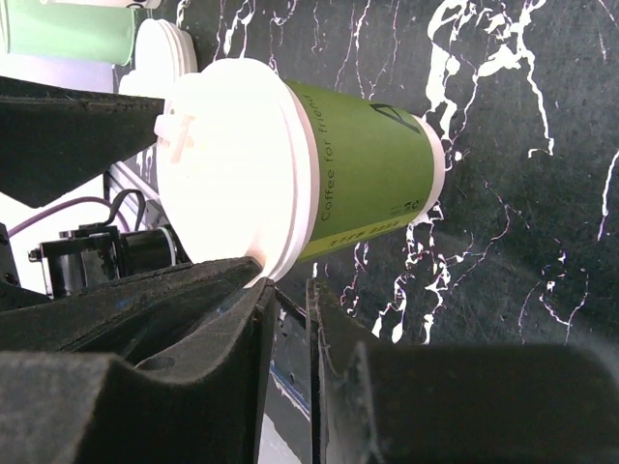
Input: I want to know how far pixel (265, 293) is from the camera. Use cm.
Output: Approx. 13.4 cm
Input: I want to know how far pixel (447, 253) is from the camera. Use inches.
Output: Approx. 8.6 in
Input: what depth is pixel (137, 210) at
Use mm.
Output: Approx. 592 mm
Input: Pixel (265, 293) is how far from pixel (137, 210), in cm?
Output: Approx. 51.4 cm
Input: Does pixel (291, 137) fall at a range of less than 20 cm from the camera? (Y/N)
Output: Y
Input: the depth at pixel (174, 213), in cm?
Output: Approx. 18.4 cm
